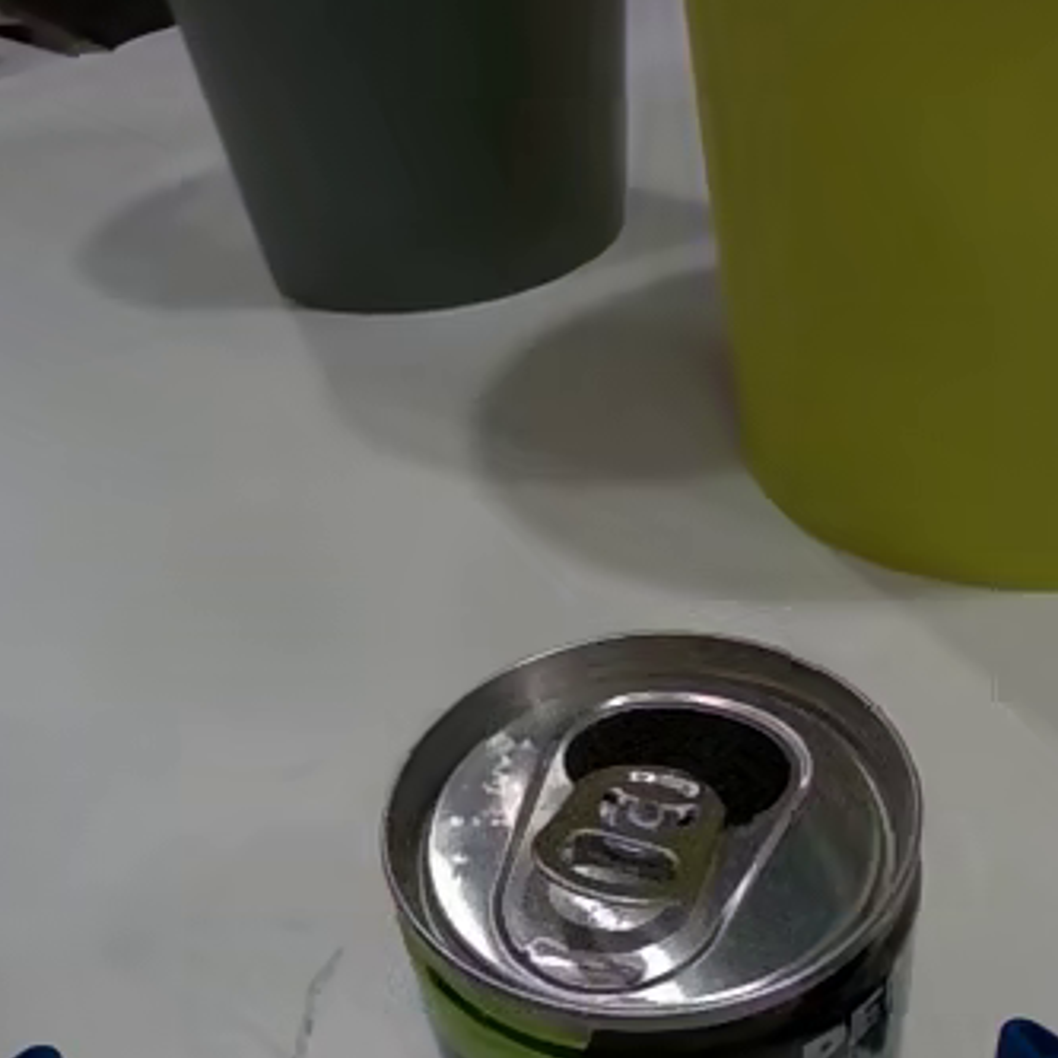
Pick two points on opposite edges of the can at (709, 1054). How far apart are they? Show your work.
True size ≈ 4.7 cm
Edges: (443, 1054), (900, 1054)
Size in pixels = 900 − 443 = 457 px
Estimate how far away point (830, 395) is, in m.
0.30
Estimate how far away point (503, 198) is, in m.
0.46
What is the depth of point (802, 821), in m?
0.12
